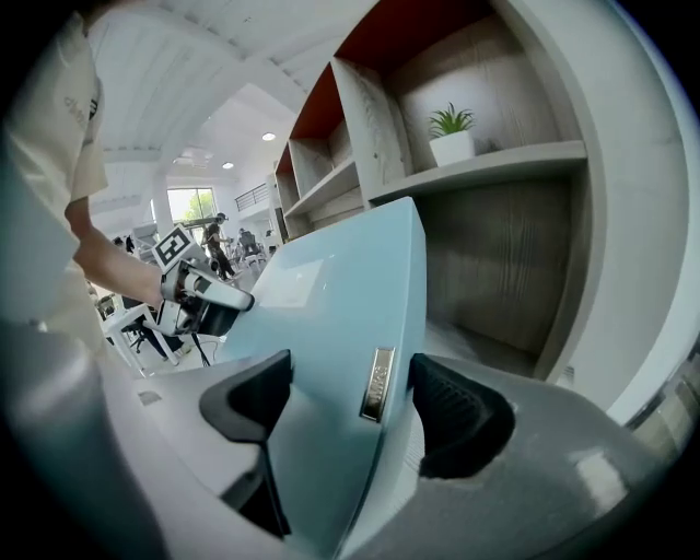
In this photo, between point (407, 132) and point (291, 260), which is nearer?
point (291, 260)

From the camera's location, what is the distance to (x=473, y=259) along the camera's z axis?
24.7 cm

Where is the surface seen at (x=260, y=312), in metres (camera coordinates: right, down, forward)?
(-0.082, 0.035, 0.141)

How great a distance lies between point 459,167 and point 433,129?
18.7 centimetres

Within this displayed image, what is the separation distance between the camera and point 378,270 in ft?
0.347

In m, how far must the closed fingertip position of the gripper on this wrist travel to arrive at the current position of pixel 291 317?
0.043

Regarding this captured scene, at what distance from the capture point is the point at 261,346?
11.5 centimetres

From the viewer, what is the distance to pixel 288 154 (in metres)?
0.518

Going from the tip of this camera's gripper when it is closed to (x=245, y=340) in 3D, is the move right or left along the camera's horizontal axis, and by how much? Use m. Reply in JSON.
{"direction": "left", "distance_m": 0.086}

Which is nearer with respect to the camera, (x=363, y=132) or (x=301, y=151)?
(x=363, y=132)

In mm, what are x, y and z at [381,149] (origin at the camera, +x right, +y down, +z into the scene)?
(52, -206, 232)

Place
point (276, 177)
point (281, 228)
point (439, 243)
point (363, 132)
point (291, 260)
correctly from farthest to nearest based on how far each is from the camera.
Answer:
point (281, 228) > point (276, 177) > point (439, 243) > point (363, 132) > point (291, 260)

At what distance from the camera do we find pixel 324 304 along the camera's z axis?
0.110 metres

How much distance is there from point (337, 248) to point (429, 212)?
9.71 inches

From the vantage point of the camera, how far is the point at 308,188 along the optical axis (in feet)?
1.553

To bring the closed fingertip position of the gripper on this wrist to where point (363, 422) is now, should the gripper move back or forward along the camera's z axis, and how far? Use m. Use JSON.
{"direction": "back", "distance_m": 0.049}

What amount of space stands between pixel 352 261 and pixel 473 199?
0.244 m

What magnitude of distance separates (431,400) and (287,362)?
0.255 ft

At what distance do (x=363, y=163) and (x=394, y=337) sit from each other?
244 mm

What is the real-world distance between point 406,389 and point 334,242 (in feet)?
0.401

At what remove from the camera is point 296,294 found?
5.04 inches

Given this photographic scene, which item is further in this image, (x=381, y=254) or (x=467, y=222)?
(x=467, y=222)

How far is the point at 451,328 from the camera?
0.304 meters

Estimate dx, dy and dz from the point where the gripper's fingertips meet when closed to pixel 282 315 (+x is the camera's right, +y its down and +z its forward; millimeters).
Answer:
(-45, -21, 16)

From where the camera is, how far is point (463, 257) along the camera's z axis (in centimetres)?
26.2

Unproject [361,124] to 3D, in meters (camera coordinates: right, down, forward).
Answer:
(0.019, -0.236, 0.206)

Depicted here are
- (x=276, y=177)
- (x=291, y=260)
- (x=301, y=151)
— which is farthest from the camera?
(x=276, y=177)
